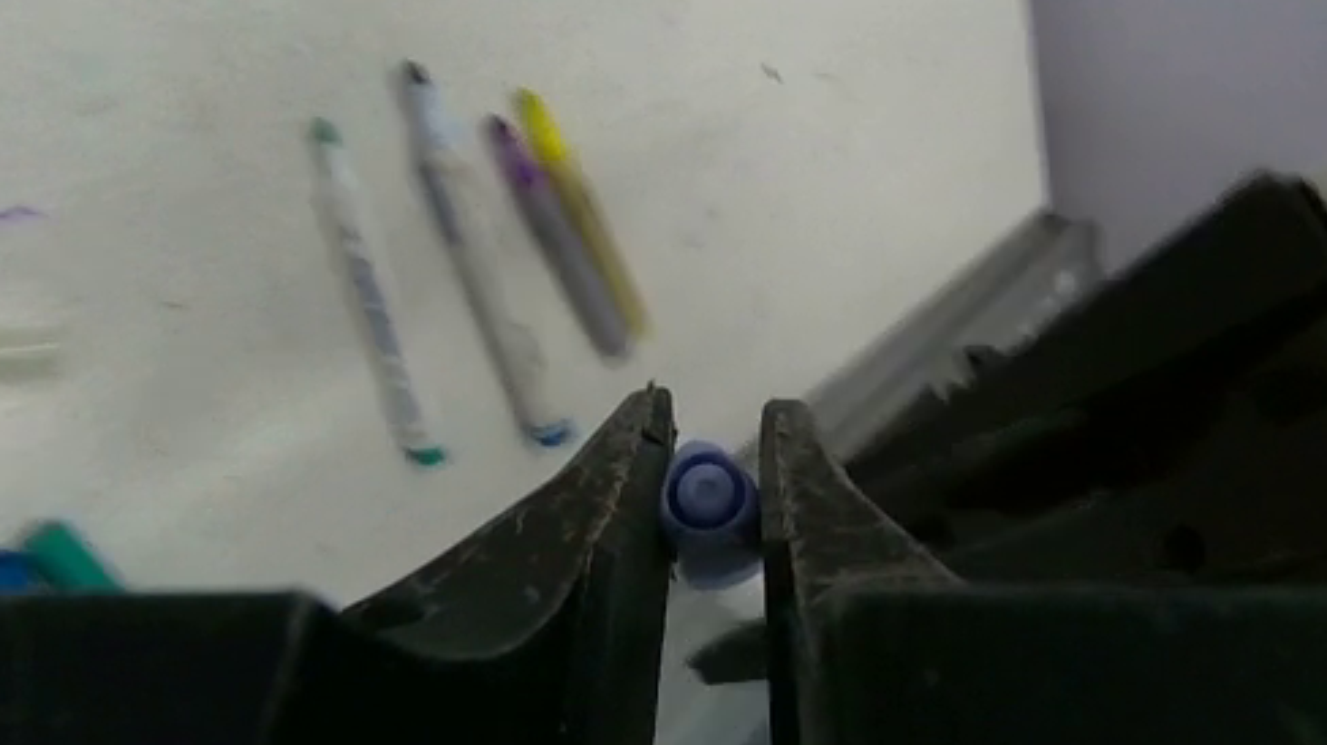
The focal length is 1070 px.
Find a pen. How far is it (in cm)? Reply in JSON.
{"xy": [447, 180], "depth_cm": 33.4}
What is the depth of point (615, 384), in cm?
41.1
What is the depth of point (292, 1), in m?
0.301
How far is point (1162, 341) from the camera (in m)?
0.176
